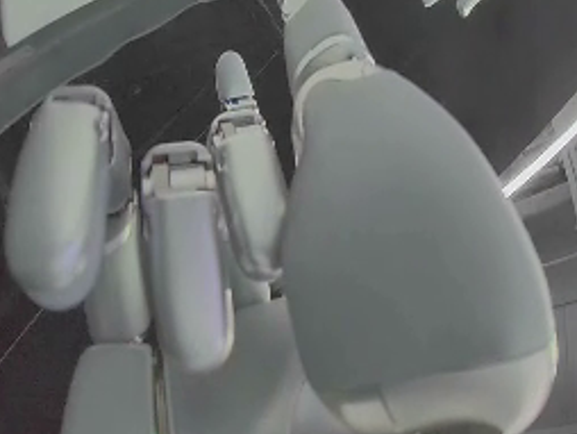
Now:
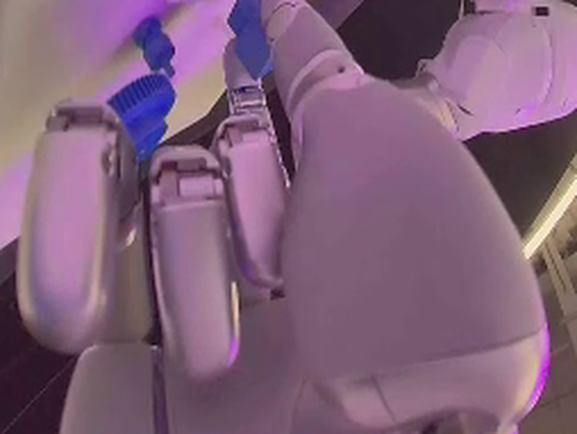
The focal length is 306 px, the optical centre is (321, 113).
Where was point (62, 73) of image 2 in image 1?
out of view
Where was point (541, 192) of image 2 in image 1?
[569, 82]
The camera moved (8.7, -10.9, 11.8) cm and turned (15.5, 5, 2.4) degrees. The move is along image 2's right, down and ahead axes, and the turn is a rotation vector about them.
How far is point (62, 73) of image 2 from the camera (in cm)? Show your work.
Match in image 1: out of view, so can't triangulate
Depth by eye ≈ 9.1 cm
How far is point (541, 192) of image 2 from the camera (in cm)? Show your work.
Match in image 1: (569, 82)
Lens distortion: too large to triangulate
Depth by eye ≈ 109.0 cm
